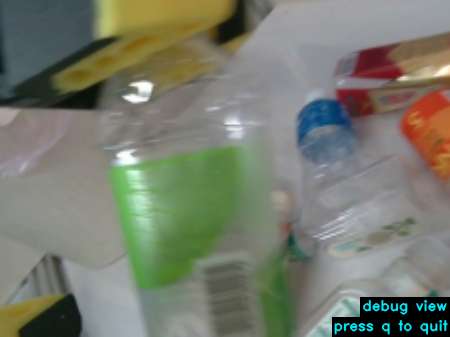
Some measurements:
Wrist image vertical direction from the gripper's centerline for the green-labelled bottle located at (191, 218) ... up
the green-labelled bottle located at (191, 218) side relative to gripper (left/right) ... left
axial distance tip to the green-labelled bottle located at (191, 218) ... 1.9 centimeters
